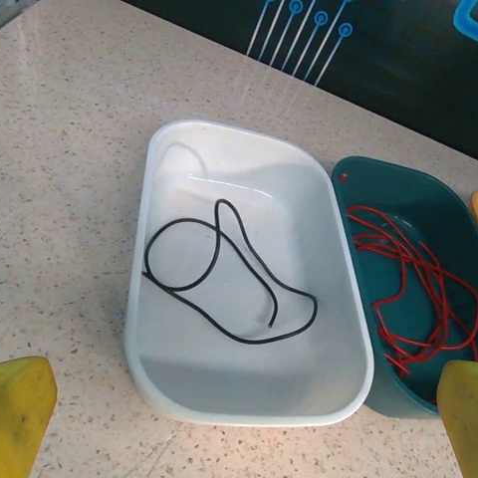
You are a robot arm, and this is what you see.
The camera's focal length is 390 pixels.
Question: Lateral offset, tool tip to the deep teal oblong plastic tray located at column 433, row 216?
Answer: Right by 207 mm.

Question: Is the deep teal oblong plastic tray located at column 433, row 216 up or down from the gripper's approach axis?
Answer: Down.

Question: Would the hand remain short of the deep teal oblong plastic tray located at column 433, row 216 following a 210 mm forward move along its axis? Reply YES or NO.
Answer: YES.

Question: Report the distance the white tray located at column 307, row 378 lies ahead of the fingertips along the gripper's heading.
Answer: Approximately 150 mm.

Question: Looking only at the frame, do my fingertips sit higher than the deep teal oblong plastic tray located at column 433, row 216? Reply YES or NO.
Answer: NO.

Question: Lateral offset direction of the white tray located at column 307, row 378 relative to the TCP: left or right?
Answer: Right.

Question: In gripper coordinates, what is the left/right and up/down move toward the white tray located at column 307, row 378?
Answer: Right by 48 mm; down by 159 mm.

